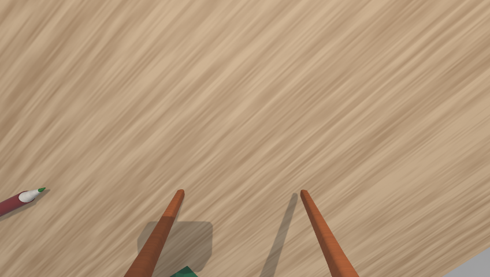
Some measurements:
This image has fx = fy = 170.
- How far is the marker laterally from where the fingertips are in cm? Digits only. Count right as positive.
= -18.9
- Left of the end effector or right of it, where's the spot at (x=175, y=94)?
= left
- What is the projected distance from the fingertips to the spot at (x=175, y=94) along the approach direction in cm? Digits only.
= 2.8
